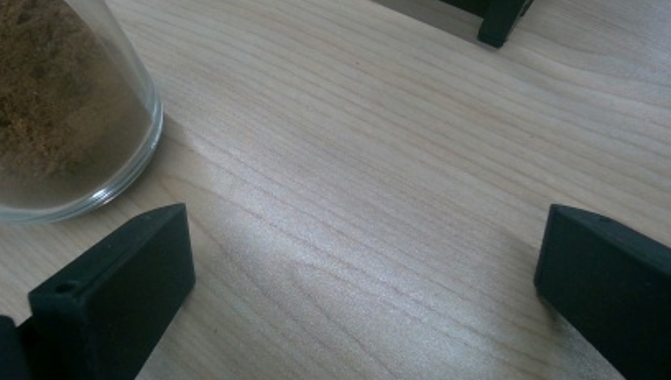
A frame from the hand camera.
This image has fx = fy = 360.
(1) 100mm: is the point at (502, 20) farther than that from the camera? Answer yes or no.
Solution: Yes
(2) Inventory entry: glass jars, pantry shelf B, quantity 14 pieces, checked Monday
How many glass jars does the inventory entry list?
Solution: 14 pieces
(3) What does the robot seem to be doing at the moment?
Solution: The gripper is open with nothing between its fingers, so the task isn't clear.
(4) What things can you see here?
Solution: A glass container of brown granules, black gripper fingers, a dark object, a wood-grain surface
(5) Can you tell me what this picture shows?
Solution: Two black gripper fingers are open over a pale wood-grain surface, with a clear glass container of brown granular material at the upper left and part of a dark object at the top.
